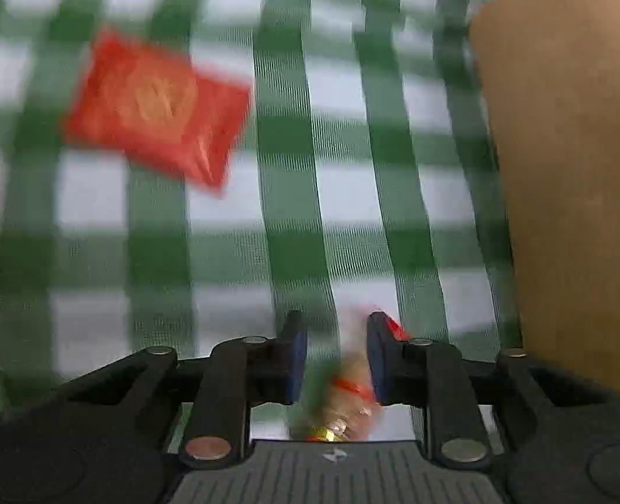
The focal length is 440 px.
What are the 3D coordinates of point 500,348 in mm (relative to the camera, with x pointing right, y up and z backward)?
(98, -52, -208)

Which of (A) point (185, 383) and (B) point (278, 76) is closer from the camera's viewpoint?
(A) point (185, 383)

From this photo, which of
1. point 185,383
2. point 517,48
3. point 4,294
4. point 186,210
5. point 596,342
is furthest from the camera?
point 517,48

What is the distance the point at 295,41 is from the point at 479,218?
0.446 feet

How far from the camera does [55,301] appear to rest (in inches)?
5.49

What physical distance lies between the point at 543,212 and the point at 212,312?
18.7 centimetres

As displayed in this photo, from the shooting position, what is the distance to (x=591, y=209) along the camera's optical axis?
0.632ft

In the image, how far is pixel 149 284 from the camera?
15.5 centimetres

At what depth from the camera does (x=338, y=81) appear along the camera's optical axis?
0.209 m

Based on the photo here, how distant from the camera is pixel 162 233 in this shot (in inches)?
6.34

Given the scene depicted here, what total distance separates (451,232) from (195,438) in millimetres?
180

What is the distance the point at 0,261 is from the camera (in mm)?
133

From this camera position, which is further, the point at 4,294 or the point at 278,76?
the point at 278,76

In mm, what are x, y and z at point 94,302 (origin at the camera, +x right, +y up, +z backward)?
(-79, -19, -145)

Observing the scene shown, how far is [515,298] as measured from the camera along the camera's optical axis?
221 mm

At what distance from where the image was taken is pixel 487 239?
0.222 meters

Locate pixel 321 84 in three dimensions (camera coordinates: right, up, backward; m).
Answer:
(0.005, 0.082, -0.204)

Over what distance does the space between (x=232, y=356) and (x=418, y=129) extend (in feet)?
0.564

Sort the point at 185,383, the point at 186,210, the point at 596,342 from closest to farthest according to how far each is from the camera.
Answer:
the point at 185,383, the point at 186,210, the point at 596,342

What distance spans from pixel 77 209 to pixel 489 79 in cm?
25.8

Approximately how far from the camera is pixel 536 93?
0.223 m

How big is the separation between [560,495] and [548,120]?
0.229 meters

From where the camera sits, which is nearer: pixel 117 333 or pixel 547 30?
pixel 117 333
